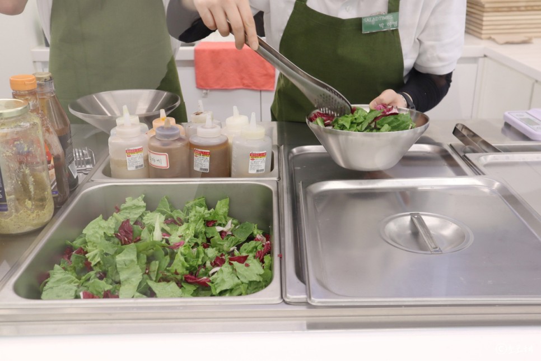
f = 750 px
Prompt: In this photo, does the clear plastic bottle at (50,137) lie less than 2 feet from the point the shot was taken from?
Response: Nope

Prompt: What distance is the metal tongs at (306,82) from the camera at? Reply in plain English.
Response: Looks like 4.1 feet.

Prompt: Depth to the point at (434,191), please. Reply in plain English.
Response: The depth is 4.0 feet.

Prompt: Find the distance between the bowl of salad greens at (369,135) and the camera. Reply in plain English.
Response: That's 3.8 feet.

